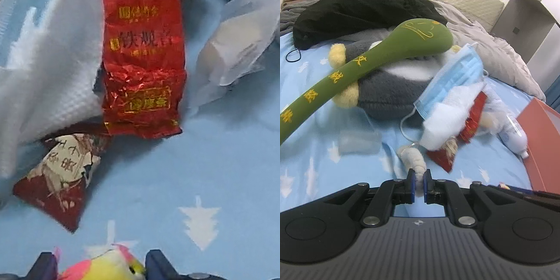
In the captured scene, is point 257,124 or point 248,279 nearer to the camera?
point 248,279

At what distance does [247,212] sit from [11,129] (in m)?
0.148

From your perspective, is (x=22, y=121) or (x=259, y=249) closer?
(x=259, y=249)

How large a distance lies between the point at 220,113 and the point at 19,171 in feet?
0.481

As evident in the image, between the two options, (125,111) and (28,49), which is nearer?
(28,49)

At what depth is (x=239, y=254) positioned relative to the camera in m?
0.193

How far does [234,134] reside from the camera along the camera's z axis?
0.807 feet

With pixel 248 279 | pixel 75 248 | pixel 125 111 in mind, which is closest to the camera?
pixel 248 279

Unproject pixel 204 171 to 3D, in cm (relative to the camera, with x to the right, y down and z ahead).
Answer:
(4.0, 1.9, 23.5)

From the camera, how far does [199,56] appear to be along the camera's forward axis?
0.254m

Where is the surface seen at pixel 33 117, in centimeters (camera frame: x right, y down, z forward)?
(-6.8, -1.5, 24.0)

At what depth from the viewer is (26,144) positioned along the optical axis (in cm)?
24.6

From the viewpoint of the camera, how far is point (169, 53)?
0.824ft

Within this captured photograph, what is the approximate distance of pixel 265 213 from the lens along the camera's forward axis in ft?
0.669

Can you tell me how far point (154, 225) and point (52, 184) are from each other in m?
0.067

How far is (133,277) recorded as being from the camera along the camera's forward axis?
0.126 meters

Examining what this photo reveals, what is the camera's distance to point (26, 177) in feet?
0.784

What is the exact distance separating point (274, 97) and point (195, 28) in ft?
0.340

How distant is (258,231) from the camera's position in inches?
7.80

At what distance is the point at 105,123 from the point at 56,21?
7.2 cm

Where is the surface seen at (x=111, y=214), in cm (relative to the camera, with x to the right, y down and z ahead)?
(-1.7, 4.5, 23.0)

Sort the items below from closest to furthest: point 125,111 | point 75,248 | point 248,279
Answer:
point 248,279 < point 75,248 < point 125,111

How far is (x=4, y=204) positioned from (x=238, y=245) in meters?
0.157
